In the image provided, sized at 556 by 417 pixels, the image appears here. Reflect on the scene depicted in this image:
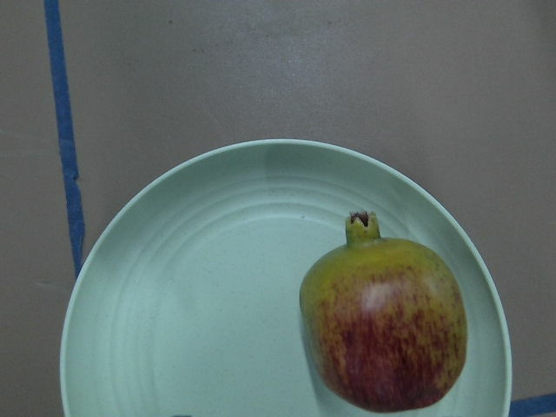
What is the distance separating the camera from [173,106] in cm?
25.1

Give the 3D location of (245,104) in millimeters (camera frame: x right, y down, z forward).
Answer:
(-21, -63, 248)

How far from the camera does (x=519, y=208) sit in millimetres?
233

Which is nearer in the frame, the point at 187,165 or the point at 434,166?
the point at 187,165

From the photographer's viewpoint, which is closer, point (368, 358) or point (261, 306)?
point (368, 358)

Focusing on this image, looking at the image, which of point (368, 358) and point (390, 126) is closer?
point (368, 358)

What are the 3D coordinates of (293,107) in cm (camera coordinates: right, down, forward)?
(0.9, -6.1, 24.6)

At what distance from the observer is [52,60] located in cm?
25.8

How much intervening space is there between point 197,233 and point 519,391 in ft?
0.663

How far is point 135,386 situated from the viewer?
22.6cm

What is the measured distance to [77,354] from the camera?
0.700ft

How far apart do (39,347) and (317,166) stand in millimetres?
197

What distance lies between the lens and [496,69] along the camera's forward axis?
0.242 m

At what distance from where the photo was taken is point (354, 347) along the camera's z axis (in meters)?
0.157

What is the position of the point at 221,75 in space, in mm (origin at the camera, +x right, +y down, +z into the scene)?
(-36, -83, 251)

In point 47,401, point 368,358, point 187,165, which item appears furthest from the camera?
point 47,401

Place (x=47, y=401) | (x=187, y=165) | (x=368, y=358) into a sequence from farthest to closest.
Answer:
(x=47, y=401)
(x=187, y=165)
(x=368, y=358)

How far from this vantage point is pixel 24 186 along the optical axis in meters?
0.251

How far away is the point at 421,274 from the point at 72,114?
0.743 ft

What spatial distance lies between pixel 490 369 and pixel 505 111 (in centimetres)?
14.7

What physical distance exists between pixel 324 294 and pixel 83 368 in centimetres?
14.2

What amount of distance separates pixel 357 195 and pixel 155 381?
0.511 feet

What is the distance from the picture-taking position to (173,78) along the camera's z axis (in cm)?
25.2
